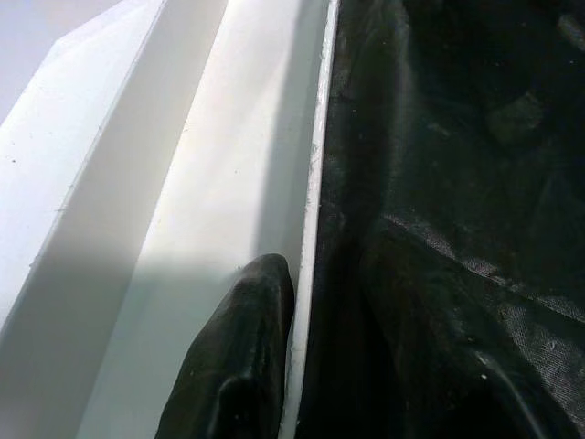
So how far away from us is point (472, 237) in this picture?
~0.106 m
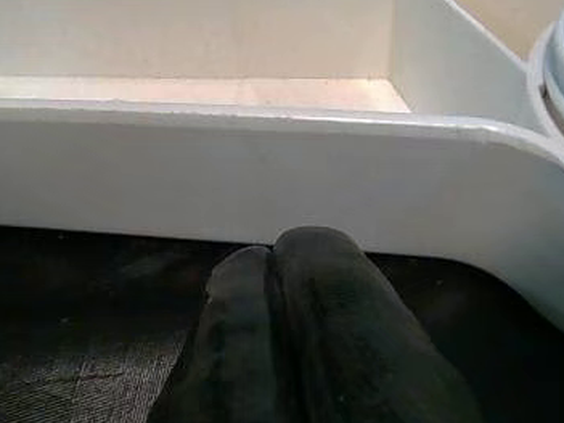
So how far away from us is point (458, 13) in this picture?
~0.152 m
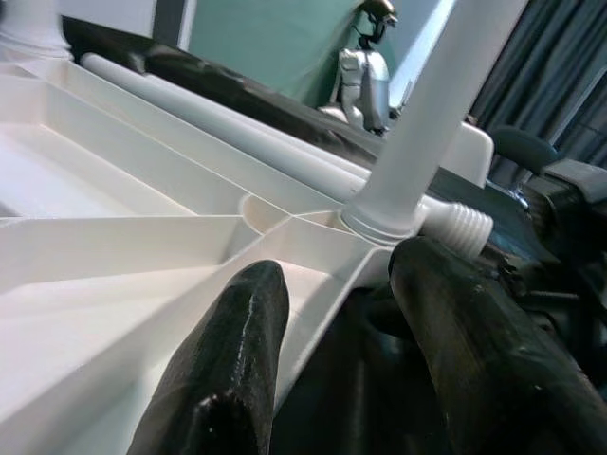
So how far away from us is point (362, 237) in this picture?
~0.232 m
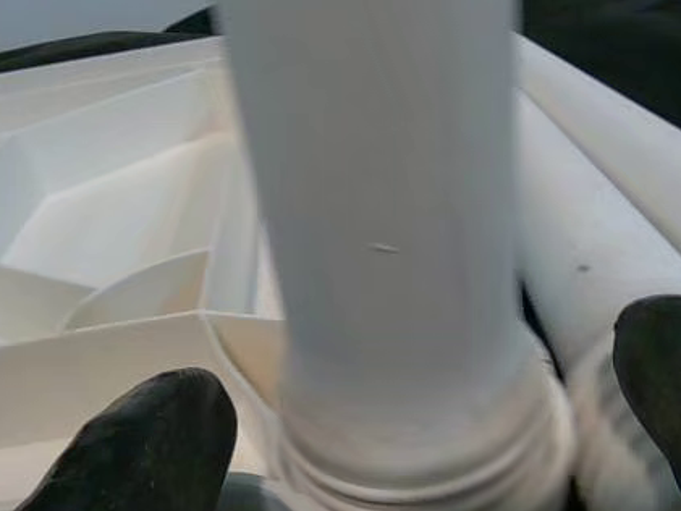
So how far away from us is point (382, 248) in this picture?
~0.079 m
